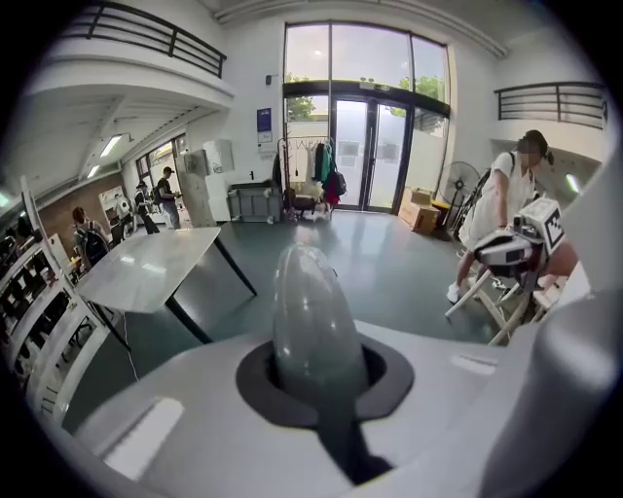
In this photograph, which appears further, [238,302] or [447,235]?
[447,235]

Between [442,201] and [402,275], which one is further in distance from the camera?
[442,201]

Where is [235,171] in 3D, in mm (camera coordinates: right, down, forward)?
(-1655, -1596, 2656)

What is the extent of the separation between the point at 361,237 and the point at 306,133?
228.6cm

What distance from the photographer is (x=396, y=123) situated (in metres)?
2.130

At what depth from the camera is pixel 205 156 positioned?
7.346 ft

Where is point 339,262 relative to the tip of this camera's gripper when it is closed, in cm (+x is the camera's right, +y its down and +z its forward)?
(28.5, 11.5, 159.0)

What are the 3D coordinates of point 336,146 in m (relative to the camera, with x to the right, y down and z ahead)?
(0.437, -2.021, 2.566)

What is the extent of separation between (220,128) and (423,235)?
177.89 inches

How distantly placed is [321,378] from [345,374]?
0.013 meters

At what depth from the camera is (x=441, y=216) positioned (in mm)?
2435

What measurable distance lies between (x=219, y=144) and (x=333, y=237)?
2741 millimetres

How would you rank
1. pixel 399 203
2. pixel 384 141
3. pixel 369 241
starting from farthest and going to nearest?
pixel 399 203 > pixel 384 141 > pixel 369 241

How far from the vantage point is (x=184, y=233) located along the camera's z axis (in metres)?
0.775

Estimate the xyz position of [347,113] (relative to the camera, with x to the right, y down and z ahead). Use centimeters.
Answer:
(62.7, -258.5, 219.6)

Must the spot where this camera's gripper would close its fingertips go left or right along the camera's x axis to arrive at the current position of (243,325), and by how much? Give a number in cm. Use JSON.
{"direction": "left", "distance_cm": 55.8}

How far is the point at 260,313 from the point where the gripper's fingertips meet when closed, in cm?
119.9

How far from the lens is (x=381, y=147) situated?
96.34 inches

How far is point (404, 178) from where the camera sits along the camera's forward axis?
2.638 m

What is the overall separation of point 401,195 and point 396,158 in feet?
2.586

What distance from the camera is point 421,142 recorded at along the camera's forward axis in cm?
221.9

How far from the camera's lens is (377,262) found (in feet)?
5.553

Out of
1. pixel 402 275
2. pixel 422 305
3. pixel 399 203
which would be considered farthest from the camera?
pixel 399 203

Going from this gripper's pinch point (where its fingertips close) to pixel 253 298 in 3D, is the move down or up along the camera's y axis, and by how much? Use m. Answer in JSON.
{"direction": "down", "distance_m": 0.406}

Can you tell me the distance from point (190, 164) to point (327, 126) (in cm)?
287.4

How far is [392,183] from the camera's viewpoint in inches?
109.65
